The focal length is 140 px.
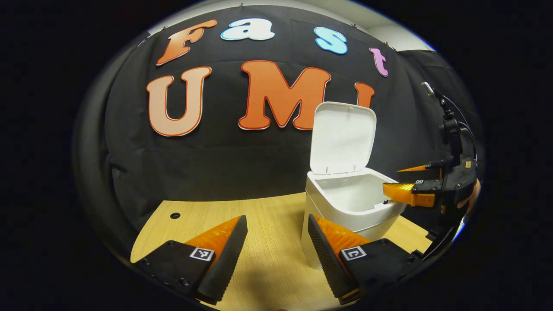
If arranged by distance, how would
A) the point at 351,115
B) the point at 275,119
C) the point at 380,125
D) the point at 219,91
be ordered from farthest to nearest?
the point at 380,125, the point at 275,119, the point at 219,91, the point at 351,115

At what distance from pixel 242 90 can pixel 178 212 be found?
2.149 feet

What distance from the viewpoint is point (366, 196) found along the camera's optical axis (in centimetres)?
34.1

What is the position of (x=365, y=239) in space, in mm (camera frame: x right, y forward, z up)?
(74, 78, -76)

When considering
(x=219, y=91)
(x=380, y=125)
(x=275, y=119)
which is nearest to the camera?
(x=219, y=91)

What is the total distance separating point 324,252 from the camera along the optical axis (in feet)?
0.26

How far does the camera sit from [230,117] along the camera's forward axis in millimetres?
460

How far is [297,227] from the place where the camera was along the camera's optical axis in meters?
0.50

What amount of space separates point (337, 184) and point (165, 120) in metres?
0.65

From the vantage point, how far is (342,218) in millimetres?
175

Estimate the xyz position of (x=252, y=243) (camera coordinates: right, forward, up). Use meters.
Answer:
(-0.083, 0.401, -0.340)

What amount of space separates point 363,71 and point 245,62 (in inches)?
24.63

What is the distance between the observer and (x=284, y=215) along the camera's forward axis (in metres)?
0.56

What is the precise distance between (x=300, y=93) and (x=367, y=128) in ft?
0.98

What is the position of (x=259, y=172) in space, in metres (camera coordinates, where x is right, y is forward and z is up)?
(-0.074, 0.585, -0.067)

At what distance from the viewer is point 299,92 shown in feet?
1.57

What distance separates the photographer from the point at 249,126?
48.9 cm

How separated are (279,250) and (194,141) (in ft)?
1.79

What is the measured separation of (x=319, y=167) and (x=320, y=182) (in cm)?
4.5

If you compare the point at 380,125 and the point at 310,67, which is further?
the point at 380,125

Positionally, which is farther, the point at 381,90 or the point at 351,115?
the point at 381,90

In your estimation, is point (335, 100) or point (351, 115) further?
point (335, 100)

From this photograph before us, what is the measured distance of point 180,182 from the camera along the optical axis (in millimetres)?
506
